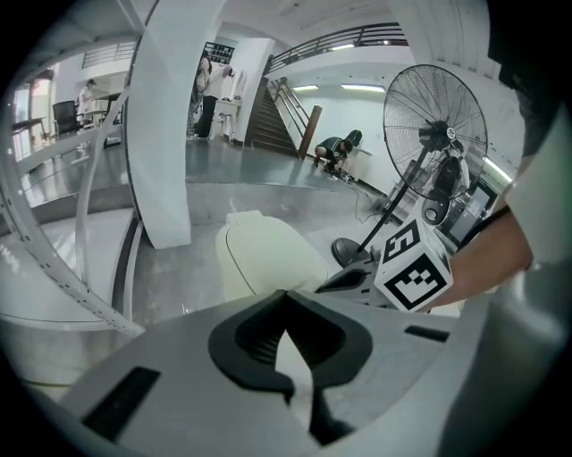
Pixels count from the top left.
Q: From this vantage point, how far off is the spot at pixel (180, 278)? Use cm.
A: 52.7 centimetres.
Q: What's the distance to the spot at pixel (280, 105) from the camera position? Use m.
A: 3.576 metres.
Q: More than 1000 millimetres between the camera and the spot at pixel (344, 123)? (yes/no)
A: Yes.
